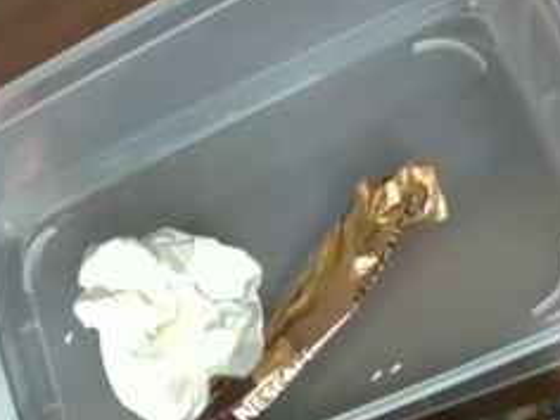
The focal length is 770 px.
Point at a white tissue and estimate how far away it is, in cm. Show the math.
Location: (169, 302)
Edges: (104, 360), (256, 283)
Span in pixels = sqrt((256 - 104)^2 + (360 - 283)^2) = 170 px
Actual span ≈ 7.9 cm
Distance from the camera = focal length * actual span / span in pixels = 770 * 7.9 / 170 = 35.8 cm
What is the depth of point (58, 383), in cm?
42.0
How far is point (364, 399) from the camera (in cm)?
37.0
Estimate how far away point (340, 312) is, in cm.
35.4
